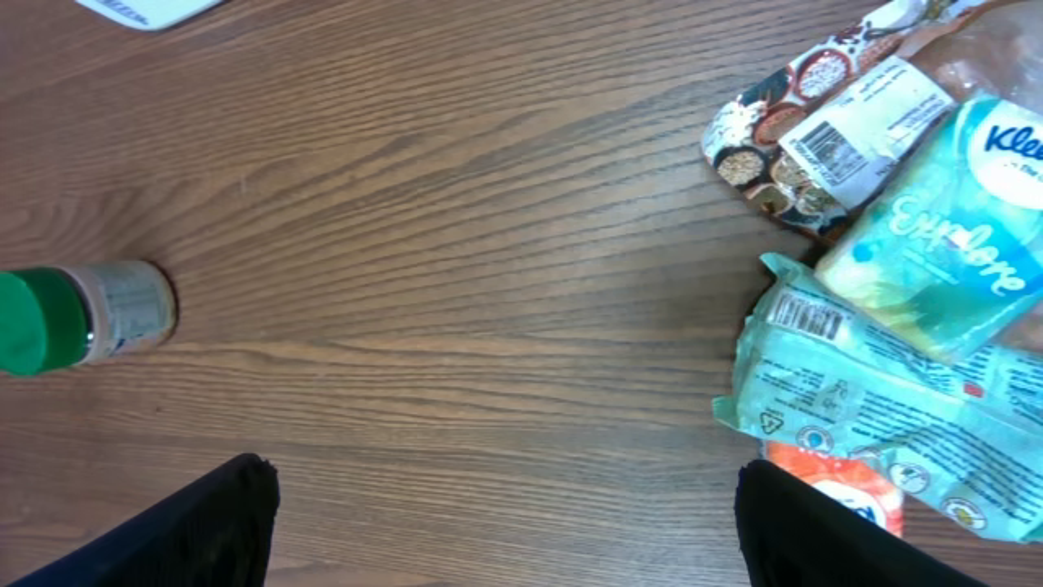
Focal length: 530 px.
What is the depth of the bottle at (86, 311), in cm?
34.8
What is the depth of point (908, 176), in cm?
17.2
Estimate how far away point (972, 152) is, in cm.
16.0
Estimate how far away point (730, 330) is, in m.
0.260
